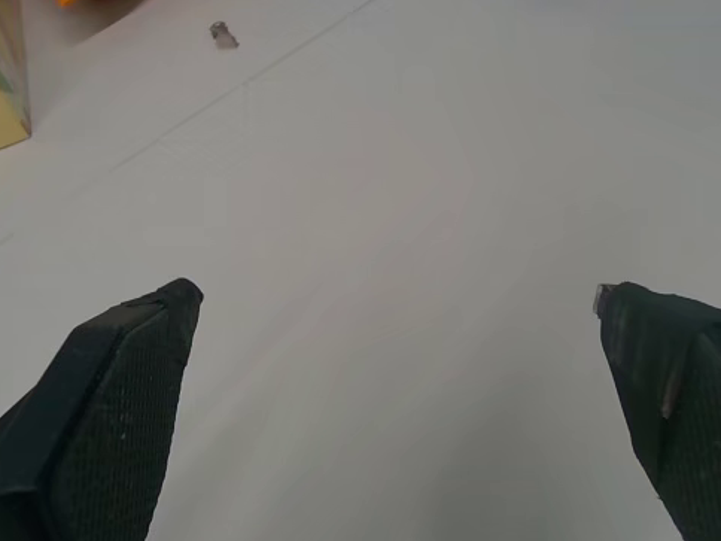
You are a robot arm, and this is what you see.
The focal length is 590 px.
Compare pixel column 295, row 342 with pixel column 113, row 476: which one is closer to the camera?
pixel column 113, row 476
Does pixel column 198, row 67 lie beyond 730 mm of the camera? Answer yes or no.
no
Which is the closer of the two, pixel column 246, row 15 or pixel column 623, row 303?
pixel column 623, row 303
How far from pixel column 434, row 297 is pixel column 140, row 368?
140 mm
